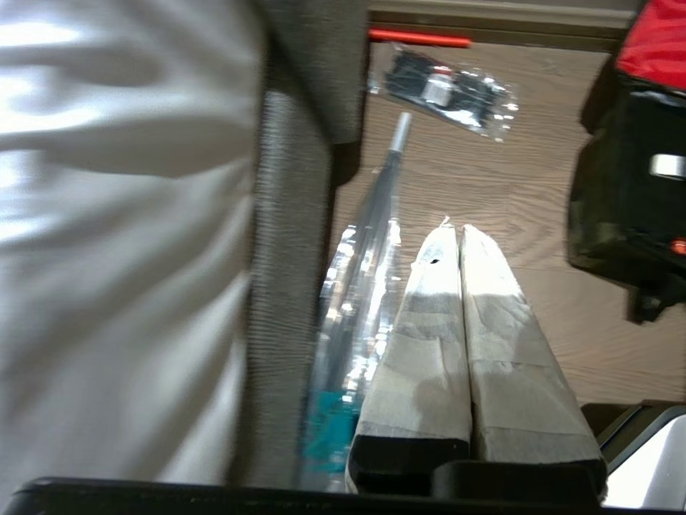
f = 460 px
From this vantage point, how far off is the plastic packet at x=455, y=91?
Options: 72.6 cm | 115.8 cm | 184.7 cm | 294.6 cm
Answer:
72.6 cm
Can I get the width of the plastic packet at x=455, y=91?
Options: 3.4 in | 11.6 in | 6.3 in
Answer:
3.4 in
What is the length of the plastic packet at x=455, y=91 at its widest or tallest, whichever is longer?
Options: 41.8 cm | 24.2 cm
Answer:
24.2 cm
